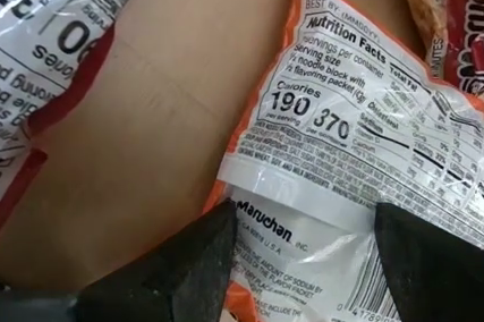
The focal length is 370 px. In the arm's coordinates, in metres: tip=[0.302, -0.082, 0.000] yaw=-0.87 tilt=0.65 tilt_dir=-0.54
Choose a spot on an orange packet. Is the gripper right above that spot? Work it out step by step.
Orange packet: pixel (380, 194)
Where the gripper would land: (303, 216)
Error right in the image ≈ 0.013 m
Error up in the image ≈ 0.008 m
Image right, in the arm's axes = (cos(yaw), sin(yaw)) = (cos(-0.87), sin(-0.87)) = (0.645, -0.764)
Image up, in the arm's axes = (-sin(yaw), cos(yaw)) = (0.764, 0.645)
Move = error right · image right + error up · image up = 0.013 · (0.645, -0.764) + 0.008 · (0.764, 0.645) = (0.014, -0.005) m
Goal = tip + move = (0.302, -0.082) + (0.014, -0.005) = (0.316, -0.087) m
Length of the move = √(0.014² + (-0.005)²) = 0.015 m
Lined up (within 0.02 m)? 0.015 < 0.02, so yes
